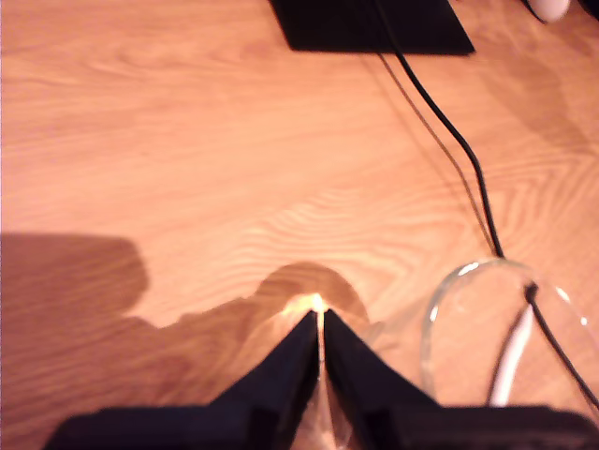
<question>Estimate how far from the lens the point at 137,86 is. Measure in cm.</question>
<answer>23.0 cm or so.</answer>
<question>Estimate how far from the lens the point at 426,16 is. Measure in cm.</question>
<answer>36.9 cm or so.</answer>
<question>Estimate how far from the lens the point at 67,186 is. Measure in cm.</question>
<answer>19.3 cm or so.</answer>
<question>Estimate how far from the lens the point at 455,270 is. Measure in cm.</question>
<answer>26.4 cm or so.</answer>
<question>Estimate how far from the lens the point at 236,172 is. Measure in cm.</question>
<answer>23.2 cm or so.</answer>
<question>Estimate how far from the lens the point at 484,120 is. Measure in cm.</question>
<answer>34.8 cm or so.</answer>
